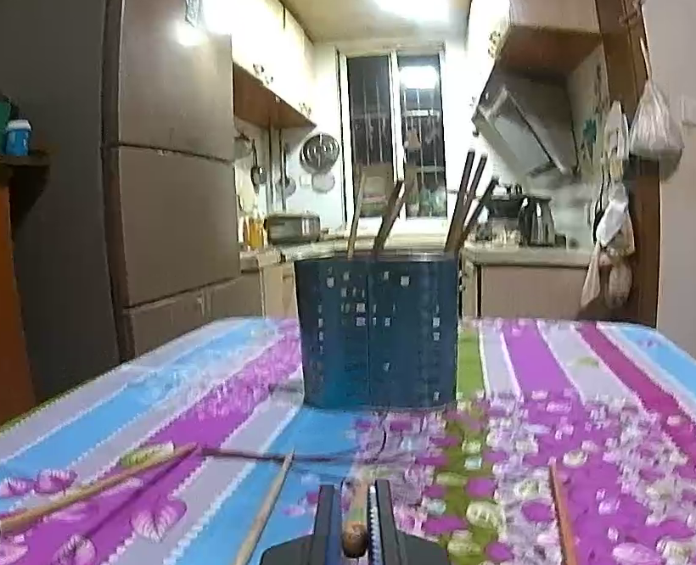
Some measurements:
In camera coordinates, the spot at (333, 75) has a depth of 3.720 m.
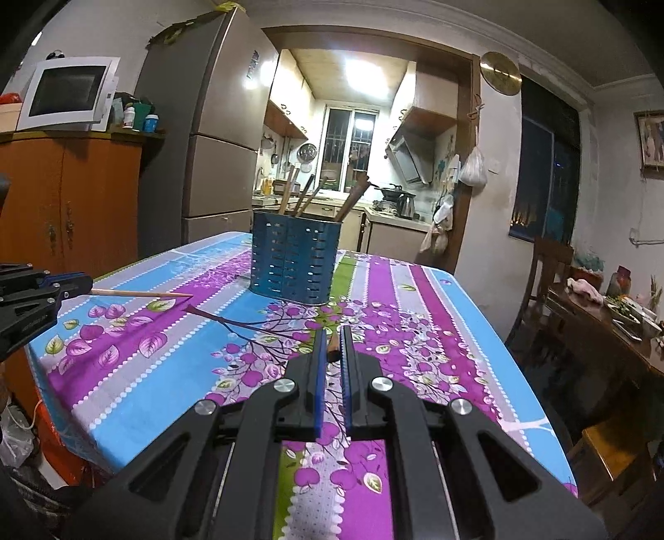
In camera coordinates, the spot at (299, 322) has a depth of 0.366 m.
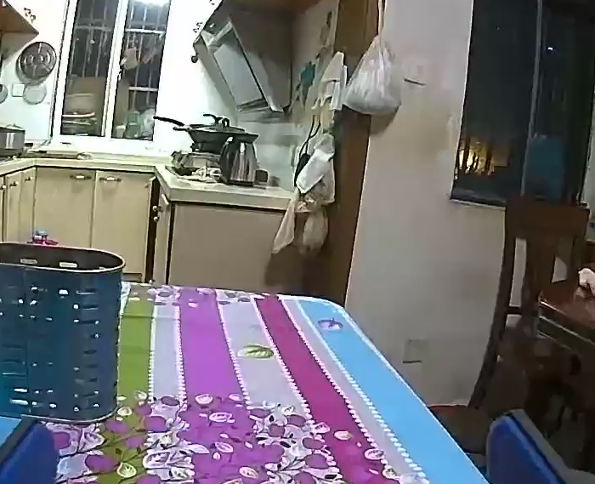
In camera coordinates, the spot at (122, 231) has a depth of 3.155 m.
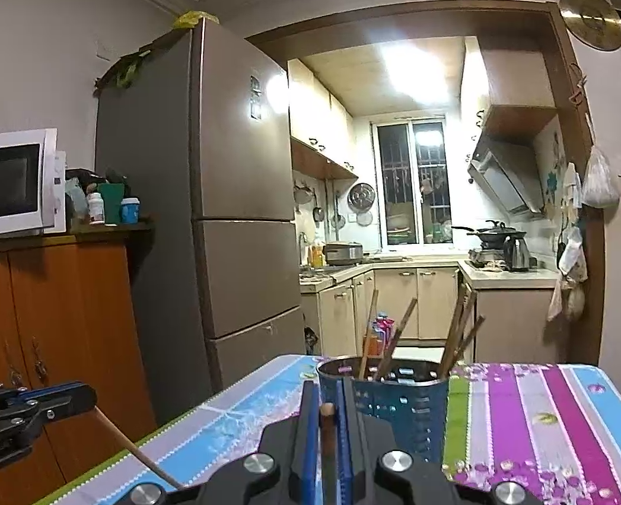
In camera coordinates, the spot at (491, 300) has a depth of 1.595 m.
